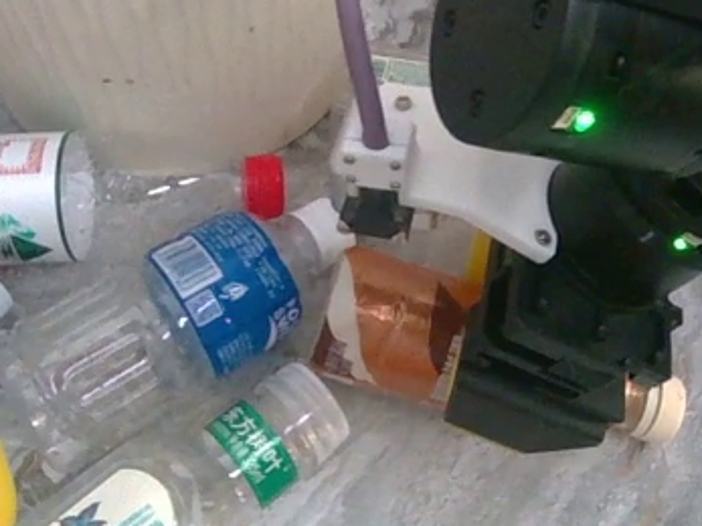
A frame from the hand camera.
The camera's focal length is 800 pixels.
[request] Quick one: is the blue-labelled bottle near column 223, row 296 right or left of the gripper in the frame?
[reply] left
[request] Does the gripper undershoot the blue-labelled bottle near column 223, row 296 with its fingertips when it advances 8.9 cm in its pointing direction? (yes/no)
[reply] yes
